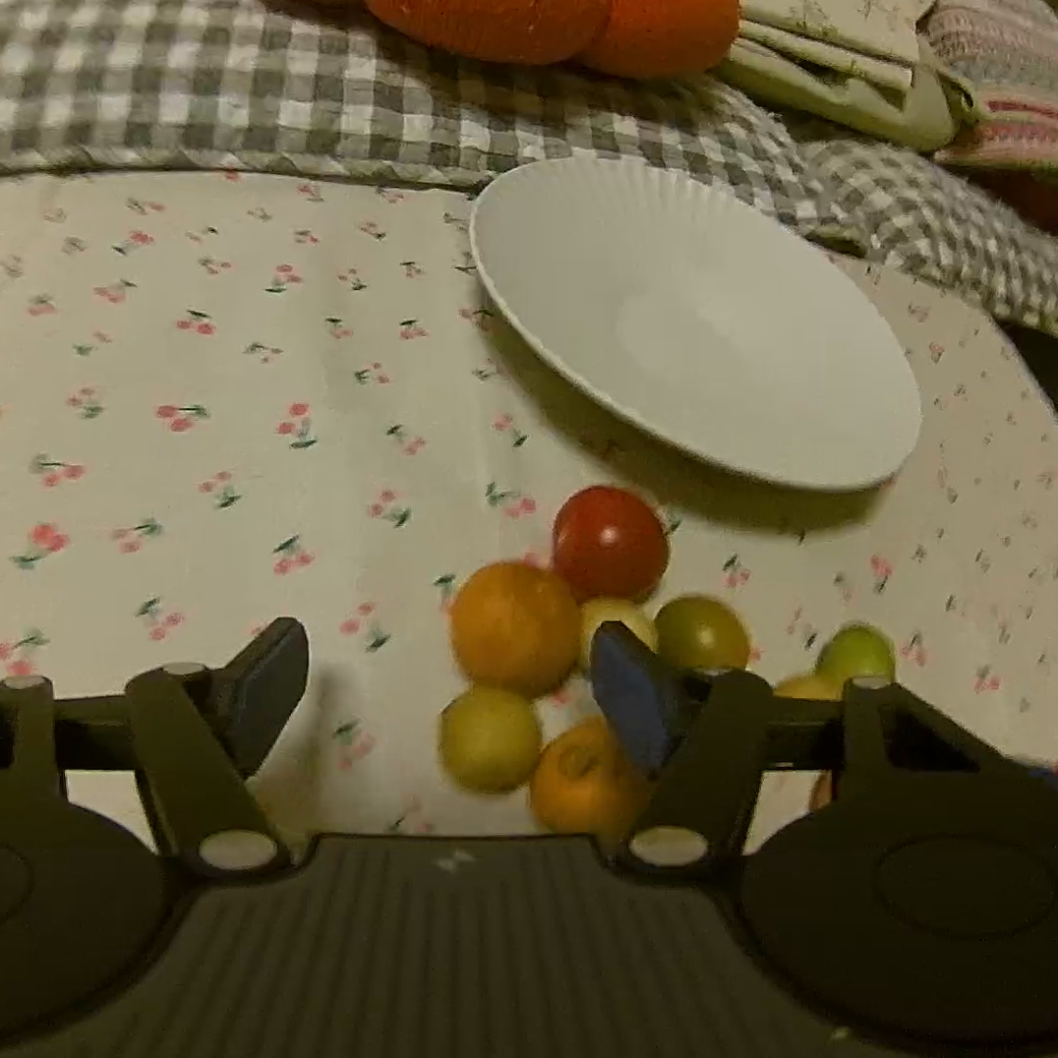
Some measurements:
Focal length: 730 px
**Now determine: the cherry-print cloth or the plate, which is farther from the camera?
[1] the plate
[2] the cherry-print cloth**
1

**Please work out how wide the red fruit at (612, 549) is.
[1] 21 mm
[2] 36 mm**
2

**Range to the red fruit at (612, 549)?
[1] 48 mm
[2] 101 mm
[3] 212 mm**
3

